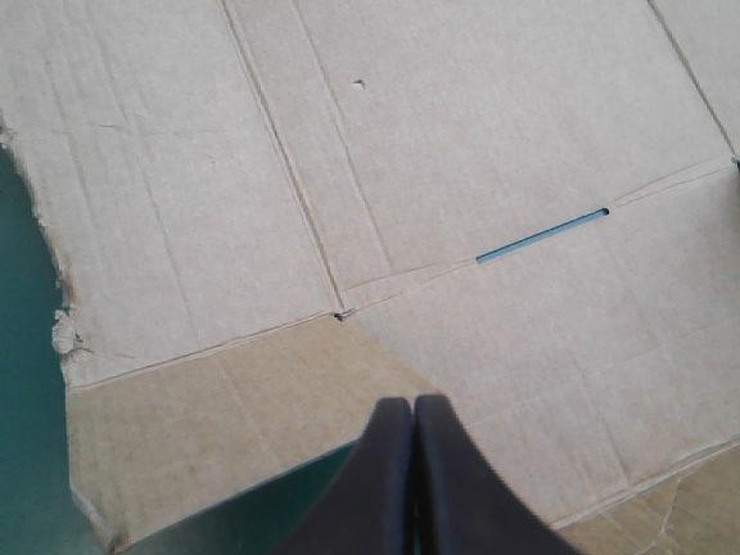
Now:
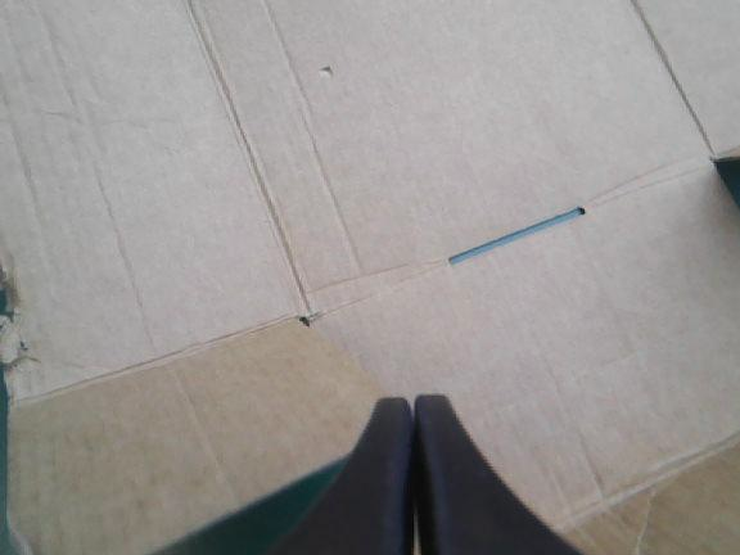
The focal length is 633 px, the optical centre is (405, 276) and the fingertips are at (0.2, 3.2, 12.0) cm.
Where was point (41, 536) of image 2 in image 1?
[102, 496]
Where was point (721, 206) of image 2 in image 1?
out of view
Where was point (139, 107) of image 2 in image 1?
[184, 119]
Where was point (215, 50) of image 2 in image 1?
[254, 66]
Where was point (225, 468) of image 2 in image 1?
[268, 439]
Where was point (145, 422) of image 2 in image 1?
[193, 403]
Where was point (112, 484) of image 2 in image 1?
[164, 454]
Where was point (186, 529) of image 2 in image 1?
[235, 490]
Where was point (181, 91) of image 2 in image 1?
[223, 105]
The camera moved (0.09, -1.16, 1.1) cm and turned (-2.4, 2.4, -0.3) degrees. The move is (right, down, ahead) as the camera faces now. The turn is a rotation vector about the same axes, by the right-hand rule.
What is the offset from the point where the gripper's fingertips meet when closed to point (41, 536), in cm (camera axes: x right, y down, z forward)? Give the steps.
Same point in image 1: (102, 496)
Lens distortion: small
With the camera's turn undone = (102, 496) rotated by (2.4, -2.4, 0.3) degrees = (72, 469)
Parallax in y = 469 - 536 = -67 px
Pixels from centre = 469 - 276 = 193 px
Depth = (focal length * move down - pixels from centre * move ahead) / parallax = (633 * (-1.16) - 193 * 1.1) / (-67) = (-734.28 - 212.3) / (-67) = -946.58 / (-67) = 14.1 cm
Right of the camera = (x - centre x) * depth / focal length = (41 - 405) * 14.1 / 633 = -8.1 cm
Down from the camera = (y - centre y) * depth / focal length = (536 - 276) * 14.1 / 633 = 5.8 cm
Offset = (right, down, depth) - fingertips = (-8.1, 5.8, 14.1) - (0.2, 3.2, 12.0) = (-8.3, 2.6, 2.1) cm
If I closed now, would that point be between the fingertips? no
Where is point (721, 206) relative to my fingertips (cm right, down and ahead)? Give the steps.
Same point in image 1: out of view, so can't triangulate
Depth by eye ≈ 25.6 cm
Right of the camera ≈ 12.6 cm
Down from the camera ≈ -2.8 cm
Offset = (right, down, depth) - fingertips = (12.6, -2.8, 25.6) - (0.2, 3.2, 12.0) = (12.4, -6.0, 13.6) cm
If I closed now, would that point be between the fingertips? no
